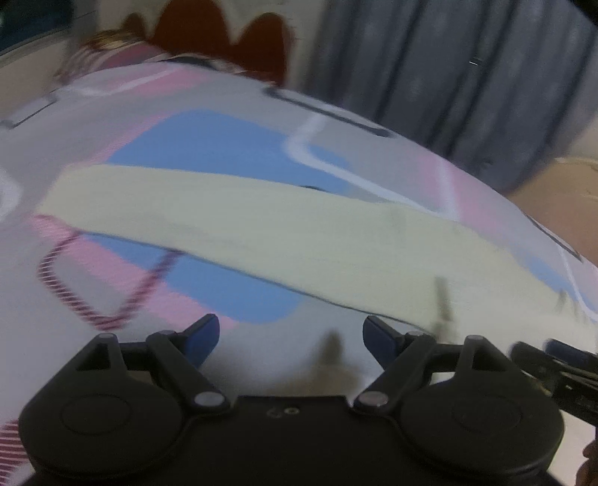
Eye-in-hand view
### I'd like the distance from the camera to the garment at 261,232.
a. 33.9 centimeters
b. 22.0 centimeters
b

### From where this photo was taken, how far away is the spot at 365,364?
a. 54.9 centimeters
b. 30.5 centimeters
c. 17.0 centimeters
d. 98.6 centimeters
c

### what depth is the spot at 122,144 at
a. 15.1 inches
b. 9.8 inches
b

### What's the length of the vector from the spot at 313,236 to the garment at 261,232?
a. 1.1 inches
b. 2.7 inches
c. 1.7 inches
c

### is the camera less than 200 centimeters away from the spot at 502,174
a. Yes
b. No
a

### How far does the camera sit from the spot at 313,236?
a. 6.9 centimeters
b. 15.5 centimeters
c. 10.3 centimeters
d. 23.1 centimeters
d

